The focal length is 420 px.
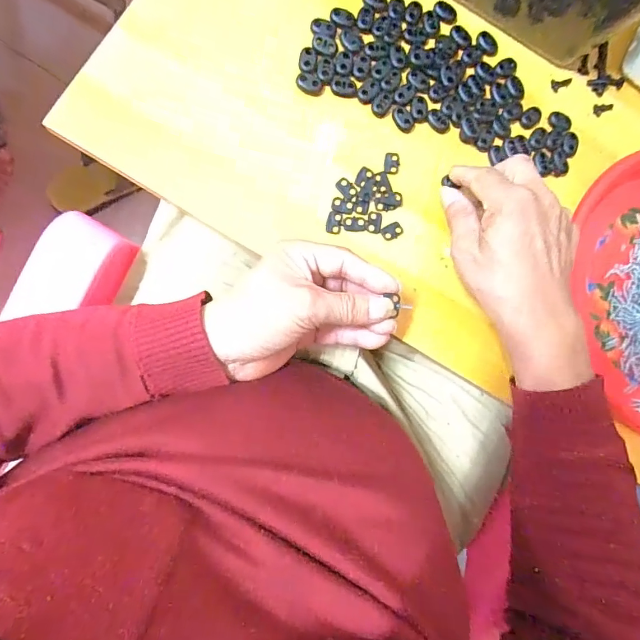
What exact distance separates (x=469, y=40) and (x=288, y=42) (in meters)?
0.160

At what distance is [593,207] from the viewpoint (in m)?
0.353

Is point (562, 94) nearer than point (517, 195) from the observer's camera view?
No

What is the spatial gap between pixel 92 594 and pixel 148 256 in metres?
0.252

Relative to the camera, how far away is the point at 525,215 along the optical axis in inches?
10.86

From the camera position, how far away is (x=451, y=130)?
358mm

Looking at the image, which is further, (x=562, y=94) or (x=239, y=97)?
(x=562, y=94)

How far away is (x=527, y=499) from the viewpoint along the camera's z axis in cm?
30.9

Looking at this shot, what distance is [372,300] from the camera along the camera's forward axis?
0.282m

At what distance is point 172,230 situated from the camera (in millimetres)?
348

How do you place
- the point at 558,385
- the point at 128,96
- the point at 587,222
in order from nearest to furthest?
1. the point at 558,385
2. the point at 128,96
3. the point at 587,222

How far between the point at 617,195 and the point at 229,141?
1.103 feet

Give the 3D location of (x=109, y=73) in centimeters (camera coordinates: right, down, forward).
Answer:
(-15.9, -18.6, 31.5)

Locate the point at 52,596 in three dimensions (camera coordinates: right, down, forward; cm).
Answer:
(-9.8, 10.1, 15.3)

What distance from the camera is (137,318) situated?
26.4 centimetres

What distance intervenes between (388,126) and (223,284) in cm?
19.4

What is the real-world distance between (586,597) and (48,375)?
36.4 centimetres

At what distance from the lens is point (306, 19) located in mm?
343

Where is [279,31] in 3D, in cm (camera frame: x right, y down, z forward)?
(-3.3, -23.5, 34.0)

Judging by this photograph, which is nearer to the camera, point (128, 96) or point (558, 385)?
point (558, 385)

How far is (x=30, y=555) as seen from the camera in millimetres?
165

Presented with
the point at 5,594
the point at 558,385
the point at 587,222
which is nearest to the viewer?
the point at 5,594

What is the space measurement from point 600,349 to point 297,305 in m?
0.279
